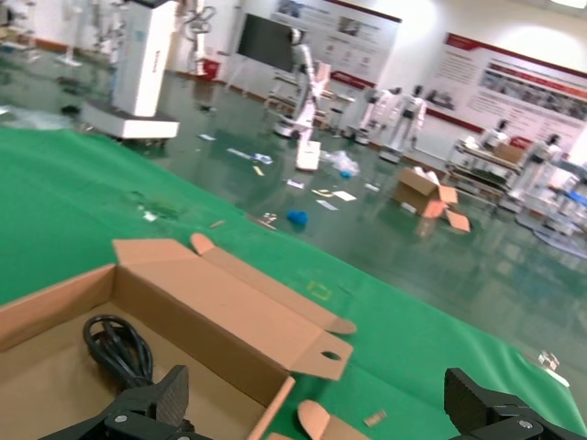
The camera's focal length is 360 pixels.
Is pixel <261, 364> more remote from the camera than pixel <298, 280>?
no
Find the distance between pixel <450, 47> and the camera. (in m)
5.9 meters
From this vantage point, how far off is pixel <82, 259>? (in m)
0.5 meters
How far away from the viewer does pixel <306, 91> sit? (in m)
5.4 meters
i need the depth for pixel <495, 144>
(in m)
5.9 meters
Measure the straight-line distance from pixel <450, 47> to pixel <67, 24>. (in m)
5.8 meters
Estimate depth: pixel <67, 24>. (in m)
4.9 meters
Measure the straight-line distance from pixel <82, 259> to pixel <495, 144>. (in m)
6.6 meters
